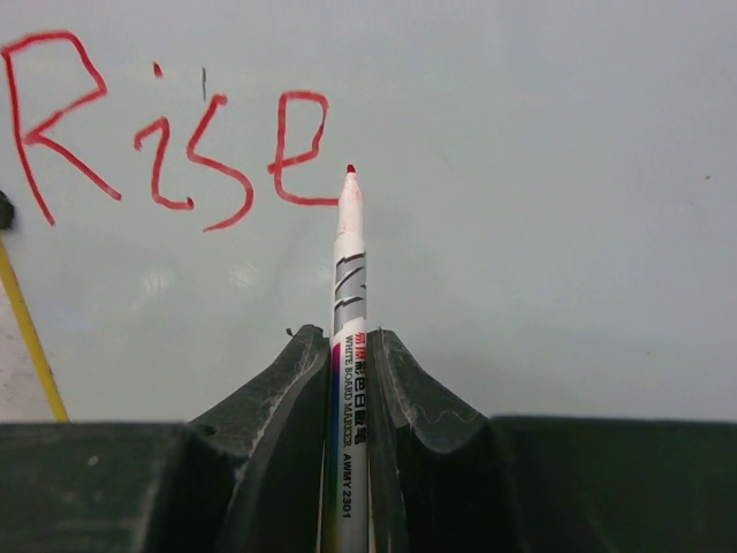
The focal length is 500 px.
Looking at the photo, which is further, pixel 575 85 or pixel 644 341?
pixel 644 341

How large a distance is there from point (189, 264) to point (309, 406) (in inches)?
5.60

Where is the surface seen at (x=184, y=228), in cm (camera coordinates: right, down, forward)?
(-7.6, -2.0, 20.5)

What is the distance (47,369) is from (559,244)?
24.0 cm

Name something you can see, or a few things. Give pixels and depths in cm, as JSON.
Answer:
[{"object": "white-barrelled red marker", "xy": [348, 265], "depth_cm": 14.3}]

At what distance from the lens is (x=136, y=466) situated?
30 millimetres

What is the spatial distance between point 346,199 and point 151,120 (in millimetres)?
89

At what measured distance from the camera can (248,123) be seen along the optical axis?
0.625 ft

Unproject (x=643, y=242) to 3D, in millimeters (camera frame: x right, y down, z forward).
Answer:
(118, -15, 215)

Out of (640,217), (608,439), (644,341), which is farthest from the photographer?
(644,341)

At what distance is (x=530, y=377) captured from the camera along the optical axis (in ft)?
0.784

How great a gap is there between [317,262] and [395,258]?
3.3 cm

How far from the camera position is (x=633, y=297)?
22.5 centimetres

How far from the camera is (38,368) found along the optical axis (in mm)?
230

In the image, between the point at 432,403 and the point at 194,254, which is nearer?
the point at 432,403

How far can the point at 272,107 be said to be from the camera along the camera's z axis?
18.8 cm

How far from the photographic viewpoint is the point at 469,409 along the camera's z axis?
84 mm

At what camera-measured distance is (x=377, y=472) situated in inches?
3.71
